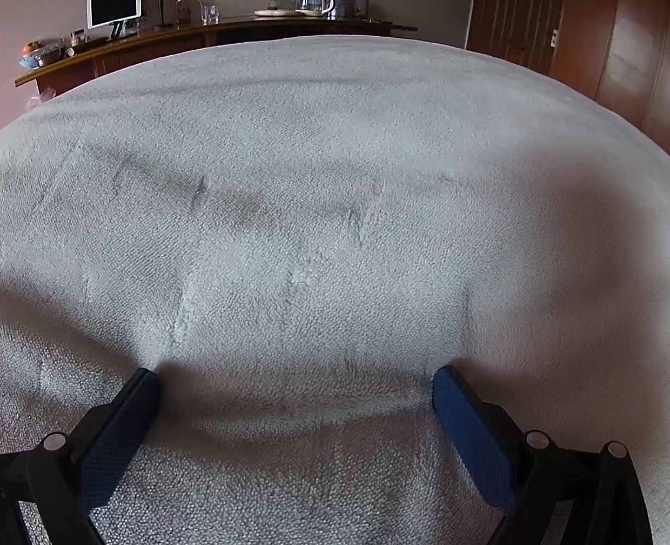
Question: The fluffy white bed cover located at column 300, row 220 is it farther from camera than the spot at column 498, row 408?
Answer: yep

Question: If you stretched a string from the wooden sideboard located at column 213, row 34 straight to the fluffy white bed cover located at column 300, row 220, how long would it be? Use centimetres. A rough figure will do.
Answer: 122 cm

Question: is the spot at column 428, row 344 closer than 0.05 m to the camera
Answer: nope

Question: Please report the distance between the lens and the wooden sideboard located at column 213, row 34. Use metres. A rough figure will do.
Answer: 0.92 m

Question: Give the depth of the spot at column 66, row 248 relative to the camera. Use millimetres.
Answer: 113 mm

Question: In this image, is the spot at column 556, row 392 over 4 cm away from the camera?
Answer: yep

